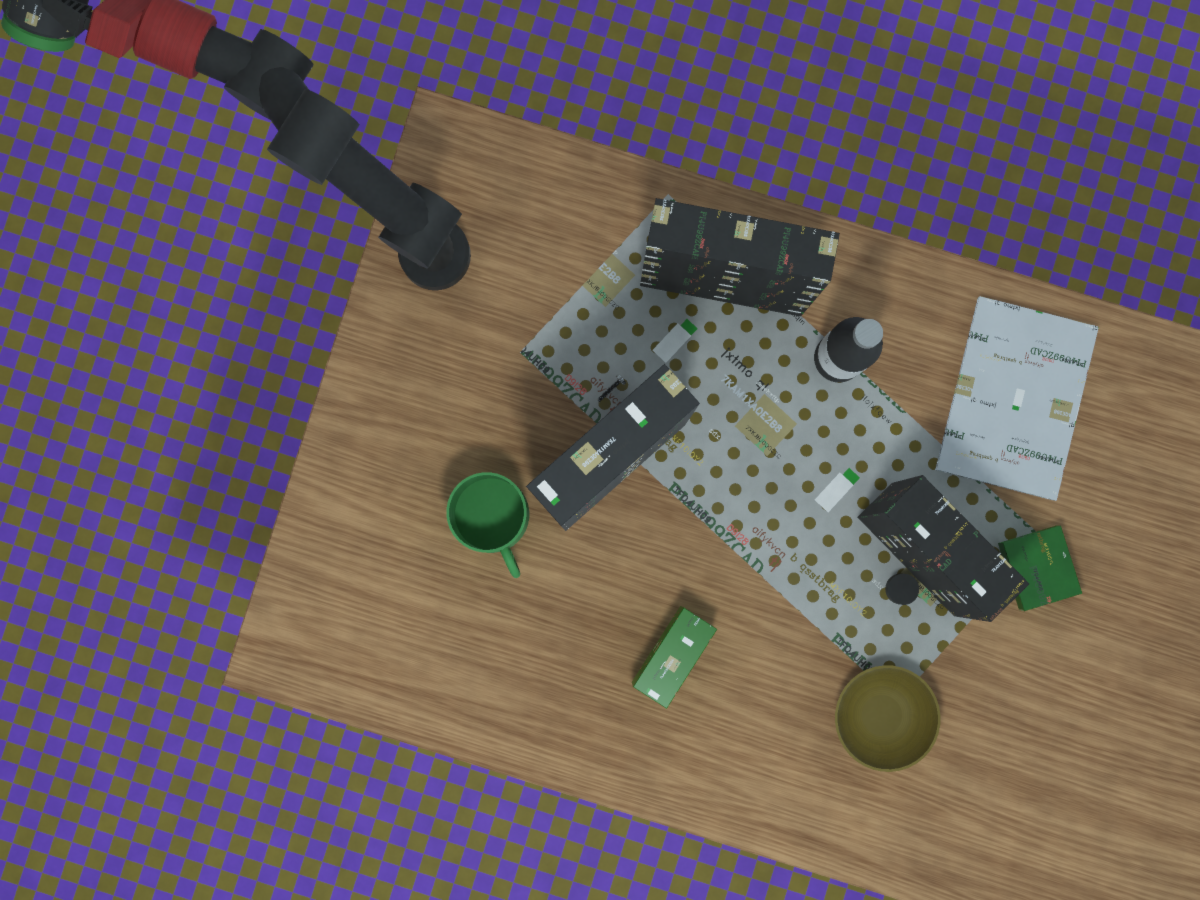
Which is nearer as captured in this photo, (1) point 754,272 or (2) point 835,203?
(1) point 754,272

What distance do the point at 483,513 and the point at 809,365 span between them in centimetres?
42.9

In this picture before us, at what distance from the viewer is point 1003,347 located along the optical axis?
2.092 m

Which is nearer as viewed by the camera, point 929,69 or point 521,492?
point 521,492

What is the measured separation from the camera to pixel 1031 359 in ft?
6.862

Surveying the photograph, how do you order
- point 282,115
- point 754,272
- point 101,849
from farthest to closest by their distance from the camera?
point 101,849 → point 754,272 → point 282,115

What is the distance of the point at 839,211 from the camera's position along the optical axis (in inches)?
116.89

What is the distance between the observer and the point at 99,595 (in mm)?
2923

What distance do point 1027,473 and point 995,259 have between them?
3.159 ft

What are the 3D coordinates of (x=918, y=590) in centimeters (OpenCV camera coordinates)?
(37.6, 16.6, 206.3)

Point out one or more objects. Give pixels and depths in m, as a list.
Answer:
- mug (488, 515): 2.084 m
- cylinder (902, 589): 2.063 m

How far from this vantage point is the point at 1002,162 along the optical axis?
2975mm

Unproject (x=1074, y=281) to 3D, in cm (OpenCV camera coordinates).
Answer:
(80.4, -28.5, 296.3)

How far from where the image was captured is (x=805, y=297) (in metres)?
1.963

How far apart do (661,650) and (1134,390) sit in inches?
25.73

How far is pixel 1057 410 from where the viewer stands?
6.850ft

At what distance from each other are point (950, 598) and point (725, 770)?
336 mm

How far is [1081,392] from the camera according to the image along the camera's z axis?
6.855 feet
